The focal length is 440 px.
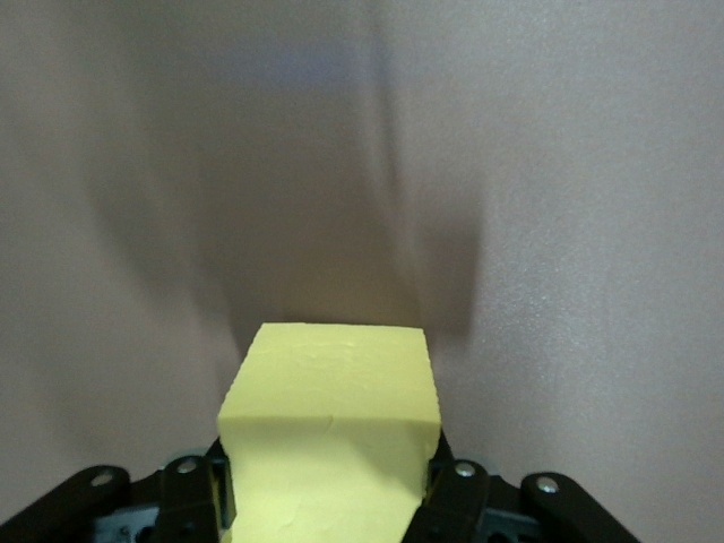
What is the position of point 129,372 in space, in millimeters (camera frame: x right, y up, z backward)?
(-104, -42, -192)

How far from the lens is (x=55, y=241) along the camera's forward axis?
17.7cm

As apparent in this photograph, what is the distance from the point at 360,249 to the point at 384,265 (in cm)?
1.0

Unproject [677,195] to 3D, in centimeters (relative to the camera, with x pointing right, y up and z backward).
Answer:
(10.1, 2.6, -14.1)

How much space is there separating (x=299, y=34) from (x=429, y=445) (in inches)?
5.21

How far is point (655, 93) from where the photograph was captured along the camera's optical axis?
0.133 m

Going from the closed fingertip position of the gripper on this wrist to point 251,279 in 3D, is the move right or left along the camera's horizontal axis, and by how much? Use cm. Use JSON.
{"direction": "left", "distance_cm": 3.4}

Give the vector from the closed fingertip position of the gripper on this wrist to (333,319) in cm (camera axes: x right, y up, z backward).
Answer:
(-0.2, 4.5, -0.7)

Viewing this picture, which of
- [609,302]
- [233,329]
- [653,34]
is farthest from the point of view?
[233,329]

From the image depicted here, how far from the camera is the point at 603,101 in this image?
0.446 feet

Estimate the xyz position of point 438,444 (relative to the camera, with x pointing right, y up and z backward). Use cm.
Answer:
(2.1, -4.9, -12.9)

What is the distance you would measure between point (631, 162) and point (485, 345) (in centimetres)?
7.9

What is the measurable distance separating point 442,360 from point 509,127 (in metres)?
0.087

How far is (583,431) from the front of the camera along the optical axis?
0.561 ft

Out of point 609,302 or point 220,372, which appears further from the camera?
point 220,372

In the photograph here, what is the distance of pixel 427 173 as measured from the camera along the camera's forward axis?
0.150 meters

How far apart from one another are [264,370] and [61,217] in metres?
0.111

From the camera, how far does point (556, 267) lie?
0.154 meters

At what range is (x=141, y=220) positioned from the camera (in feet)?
0.555

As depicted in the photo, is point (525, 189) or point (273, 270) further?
point (273, 270)

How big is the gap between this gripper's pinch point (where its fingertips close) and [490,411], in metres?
0.061

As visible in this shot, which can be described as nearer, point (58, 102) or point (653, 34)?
point (653, 34)

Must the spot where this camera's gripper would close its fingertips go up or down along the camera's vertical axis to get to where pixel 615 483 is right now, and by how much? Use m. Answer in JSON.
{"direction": "down", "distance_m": 0.022}

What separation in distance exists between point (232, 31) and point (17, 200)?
0.112 m

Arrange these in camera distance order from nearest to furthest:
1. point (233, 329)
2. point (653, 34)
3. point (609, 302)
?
point (653, 34), point (609, 302), point (233, 329)

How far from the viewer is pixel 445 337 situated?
16.7 cm

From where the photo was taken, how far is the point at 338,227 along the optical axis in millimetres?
160
